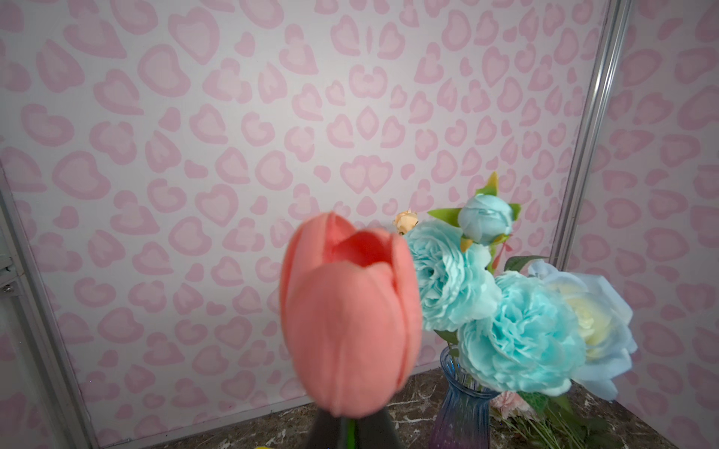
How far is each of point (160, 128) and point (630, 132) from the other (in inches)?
39.02

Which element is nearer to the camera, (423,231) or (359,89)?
(423,231)

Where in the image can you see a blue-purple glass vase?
[463, 408]

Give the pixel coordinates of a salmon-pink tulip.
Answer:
[350,318]

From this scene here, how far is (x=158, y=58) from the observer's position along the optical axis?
398 millimetres

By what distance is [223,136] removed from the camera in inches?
17.79

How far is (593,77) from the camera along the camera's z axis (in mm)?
624

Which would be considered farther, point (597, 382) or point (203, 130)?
point (203, 130)

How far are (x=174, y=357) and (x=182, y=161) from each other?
14.74 inches

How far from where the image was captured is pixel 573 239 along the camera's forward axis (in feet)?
2.361

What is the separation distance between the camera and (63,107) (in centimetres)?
37.7

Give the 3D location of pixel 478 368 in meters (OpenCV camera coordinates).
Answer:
(0.083, 0.088, 0.164)

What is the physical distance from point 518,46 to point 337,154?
1.568ft

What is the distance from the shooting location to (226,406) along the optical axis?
1.898 feet

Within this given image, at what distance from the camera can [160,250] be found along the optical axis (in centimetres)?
46.5

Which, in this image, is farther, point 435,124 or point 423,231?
point 435,124

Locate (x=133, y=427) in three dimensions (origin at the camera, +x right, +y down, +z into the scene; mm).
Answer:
(-459, 404, 530)

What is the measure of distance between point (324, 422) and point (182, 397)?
2.199 feet

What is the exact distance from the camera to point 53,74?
0.365 metres
